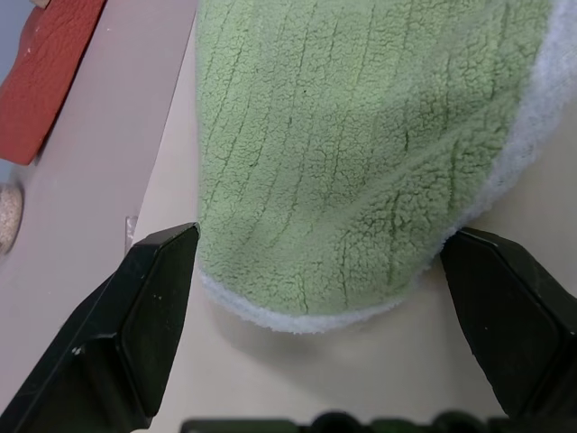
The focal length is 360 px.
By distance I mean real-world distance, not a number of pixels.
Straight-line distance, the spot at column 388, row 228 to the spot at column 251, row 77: 8 centimetres.
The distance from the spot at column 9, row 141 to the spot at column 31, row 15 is 13 centimetres.
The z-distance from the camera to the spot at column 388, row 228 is 8 centimetres.
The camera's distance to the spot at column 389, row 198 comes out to 8 centimetres.
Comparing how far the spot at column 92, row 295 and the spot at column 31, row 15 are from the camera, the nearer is the spot at column 92, row 295.
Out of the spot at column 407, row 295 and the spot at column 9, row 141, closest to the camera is the spot at column 407, row 295.
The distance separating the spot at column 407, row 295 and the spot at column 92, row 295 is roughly 7 centimetres.
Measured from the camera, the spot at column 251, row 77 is 13 centimetres away.
